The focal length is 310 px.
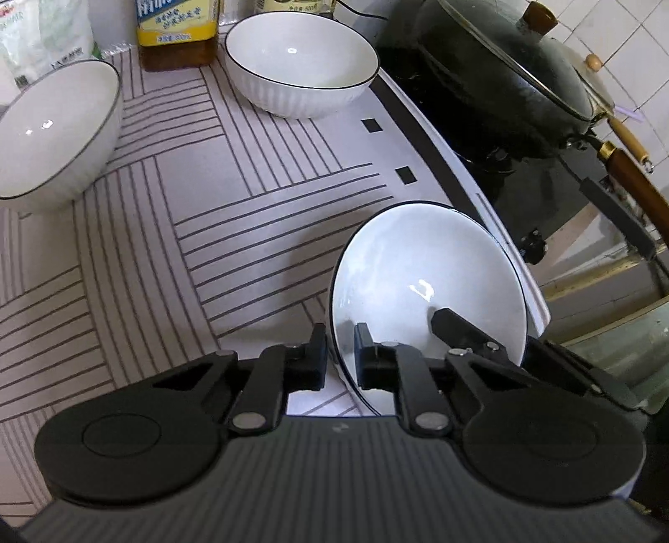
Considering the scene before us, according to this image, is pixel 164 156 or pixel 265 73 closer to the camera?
pixel 164 156

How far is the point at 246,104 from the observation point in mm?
229

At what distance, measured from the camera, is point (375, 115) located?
265 mm

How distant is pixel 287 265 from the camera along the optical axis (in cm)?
19.8

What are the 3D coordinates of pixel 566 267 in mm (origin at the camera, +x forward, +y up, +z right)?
(824, -10, 729)

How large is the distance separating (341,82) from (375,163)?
0.076m

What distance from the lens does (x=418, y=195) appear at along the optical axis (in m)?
0.249

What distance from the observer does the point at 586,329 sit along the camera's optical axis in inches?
28.07

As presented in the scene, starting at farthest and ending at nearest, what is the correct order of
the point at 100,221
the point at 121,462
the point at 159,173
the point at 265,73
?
the point at 265,73
the point at 159,173
the point at 100,221
the point at 121,462

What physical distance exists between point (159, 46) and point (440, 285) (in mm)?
301

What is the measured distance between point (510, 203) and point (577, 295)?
0.655 meters

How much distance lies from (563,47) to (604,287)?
0.670 m

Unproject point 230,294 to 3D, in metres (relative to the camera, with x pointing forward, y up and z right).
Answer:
(0.181, -0.018, -0.067)

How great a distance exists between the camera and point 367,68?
20.7cm

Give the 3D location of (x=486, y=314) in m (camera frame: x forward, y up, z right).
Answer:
(0.178, -0.031, 0.090)

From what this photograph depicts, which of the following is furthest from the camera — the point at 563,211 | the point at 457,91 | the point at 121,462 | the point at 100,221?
the point at 563,211

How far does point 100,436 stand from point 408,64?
0.422 meters

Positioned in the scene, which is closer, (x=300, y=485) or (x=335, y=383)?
(x=300, y=485)

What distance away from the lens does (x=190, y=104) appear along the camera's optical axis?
21.3 cm

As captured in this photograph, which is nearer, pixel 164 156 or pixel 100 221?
pixel 100 221

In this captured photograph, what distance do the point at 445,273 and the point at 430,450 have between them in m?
0.148

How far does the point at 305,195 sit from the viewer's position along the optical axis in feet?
0.714

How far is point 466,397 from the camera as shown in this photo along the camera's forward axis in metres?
0.073
